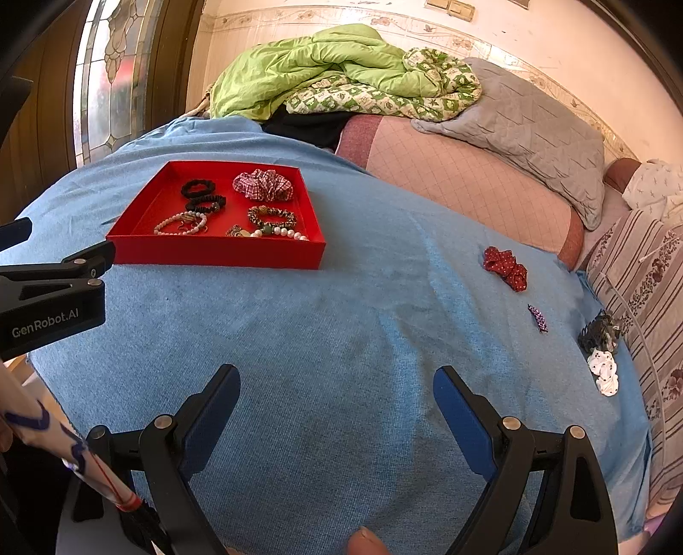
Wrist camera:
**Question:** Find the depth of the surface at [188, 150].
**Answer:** 45.7 cm

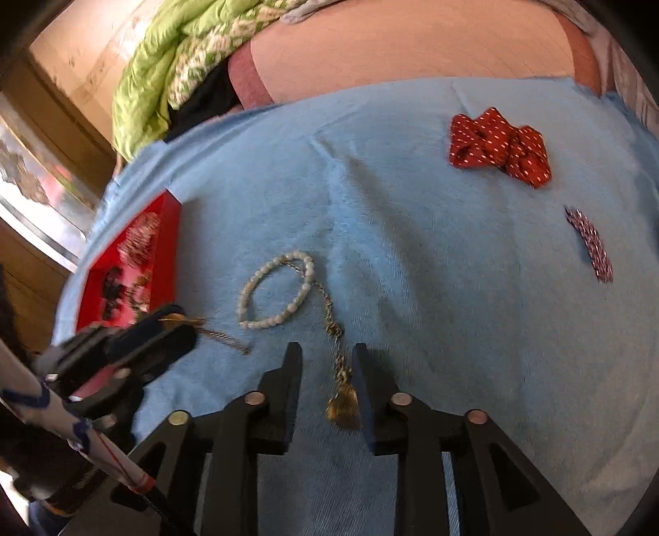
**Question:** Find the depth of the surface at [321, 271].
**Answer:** 17.4 cm

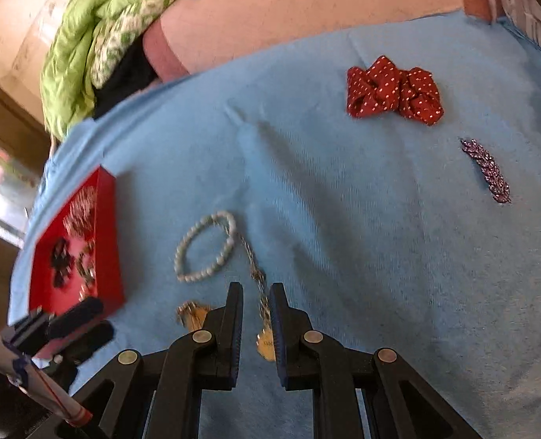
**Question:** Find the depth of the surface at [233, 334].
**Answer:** 8.2 cm

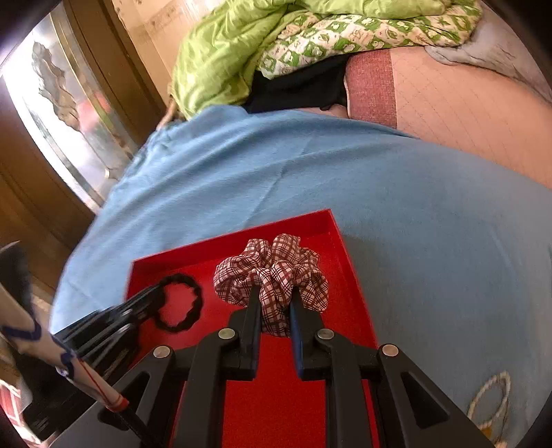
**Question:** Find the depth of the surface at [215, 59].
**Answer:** 33.6 cm

